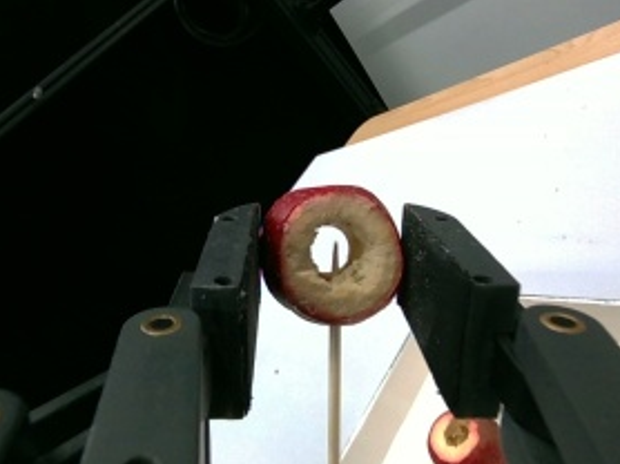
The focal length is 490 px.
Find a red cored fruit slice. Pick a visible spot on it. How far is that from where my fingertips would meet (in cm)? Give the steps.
Where the fingertips would meet: pixel (327, 242), depth ~ 11.2 cm
Red cored fruit slice: pixel (337, 297), depth ~ 8.3 cm
Forward = object depth - fingertip depth = 8.3 - 11.2 = -2.9 cm
Right of the fingertips ~ 0.0 cm
Down from the fingertips ~ 0.8 cm
Straight-line distance = sqrt(forward**2 + right**2 + down**2) = sqrt((-2.9)**2 + 0.0**2 + 0.8**2) = 3.0 cm
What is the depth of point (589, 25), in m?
1.30
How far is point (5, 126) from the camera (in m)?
1.05
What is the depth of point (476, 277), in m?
0.07
